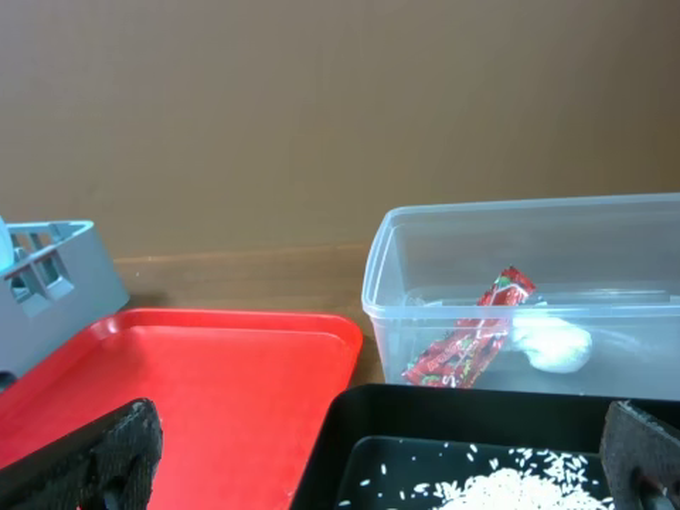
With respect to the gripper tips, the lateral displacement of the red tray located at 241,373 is 12.4 cm left.
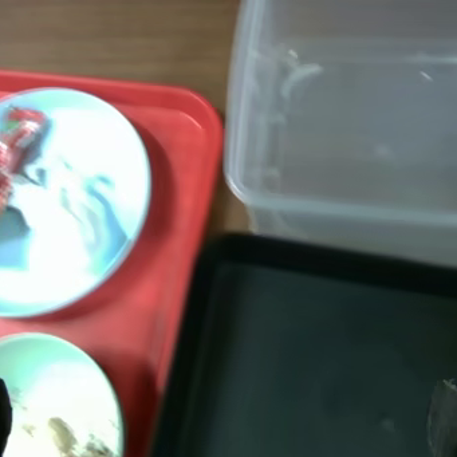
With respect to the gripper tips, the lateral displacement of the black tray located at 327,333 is 7.1 cm right.
